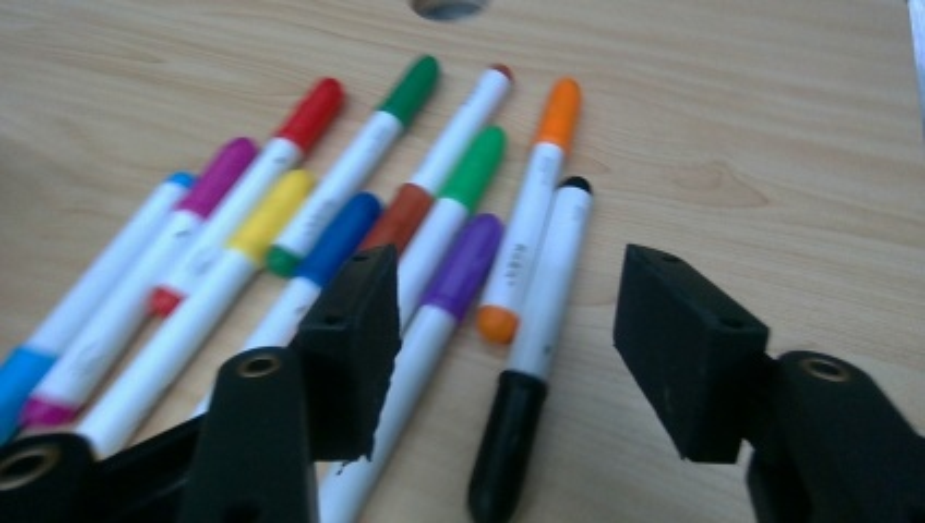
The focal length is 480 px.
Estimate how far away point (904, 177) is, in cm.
20.3
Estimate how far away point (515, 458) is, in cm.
14.2
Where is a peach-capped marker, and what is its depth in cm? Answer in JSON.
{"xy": [511, 269], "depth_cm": 17.5}
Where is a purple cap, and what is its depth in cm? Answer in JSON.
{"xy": [454, 286], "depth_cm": 17.4}
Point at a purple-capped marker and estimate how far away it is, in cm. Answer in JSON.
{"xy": [68, 384], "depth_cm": 16.5}
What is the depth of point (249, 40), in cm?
28.2
